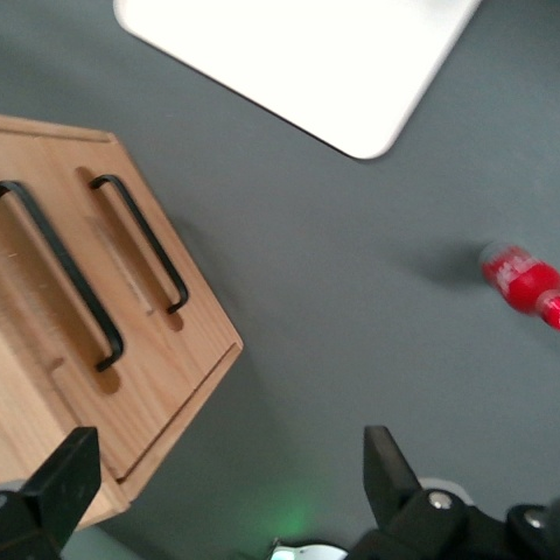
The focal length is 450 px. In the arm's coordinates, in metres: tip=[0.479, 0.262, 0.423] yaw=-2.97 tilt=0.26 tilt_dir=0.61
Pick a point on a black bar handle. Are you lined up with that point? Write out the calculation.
Black bar handle: at (1, 187)
Going straight down, the gripper lands at: (331, 239)
Offset right in the picture ≈ -0.229 m
Offset up in the picture ≈ 0.081 m
Picture right, in the arm's axes = (cos(yaw), sin(yaw)) = (cos(-2.97), sin(-2.97)) = (-0.985, -0.171)
Picture up, in the arm's axes = (-sin(yaw), cos(yaw)) = (0.171, -0.985)
Move = offset right * picture right + offset up * picture up = -0.229 * (-0.985, -0.171) + 0.081 * (0.171, -0.985) = (0.239, -0.041) m
Target = tip + move = (0.479, 0.262) + (0.239, -0.041) = (0.718, 0.221) m
Distance to move = sqrt(0.239^2 + (-0.041)^2) = 0.242 m
Lined up (within 0.02 m)? 0.242 >= 0.02, so no
